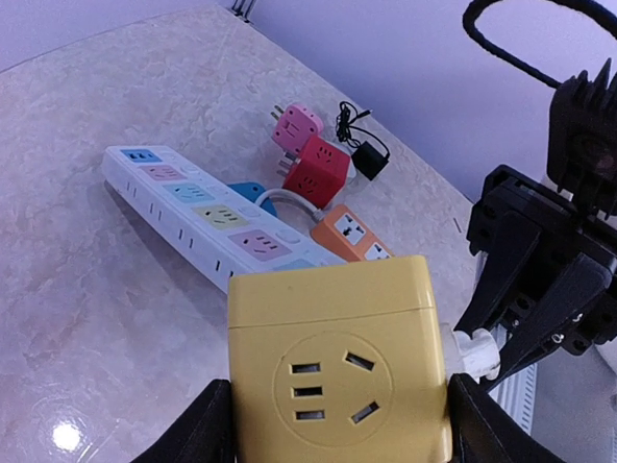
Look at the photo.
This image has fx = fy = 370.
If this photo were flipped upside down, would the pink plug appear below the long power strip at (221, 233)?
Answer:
Yes
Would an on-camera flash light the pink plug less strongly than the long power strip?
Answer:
Yes
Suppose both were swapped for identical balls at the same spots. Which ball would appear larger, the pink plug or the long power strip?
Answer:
The long power strip
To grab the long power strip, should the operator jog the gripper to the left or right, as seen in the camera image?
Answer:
Left
